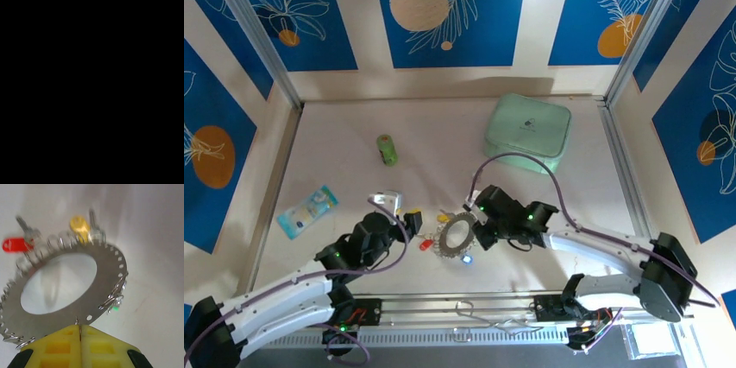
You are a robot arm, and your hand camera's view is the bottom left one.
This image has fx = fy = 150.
Seen from the gripper's frame, the fingertips reach the red-tagged key at pixel (13,245) by moving 10 cm to the left, 2 cm up and 15 cm forward.
Aligning the claw with the yellow-tagged key at pixel (79,224) in the tool frame takes 0 cm to the left and 4 cm up.
Only counting the approach direction, the yellow-tagged key at pixel (79,224) is forward of the fingertip plane by 16 cm.
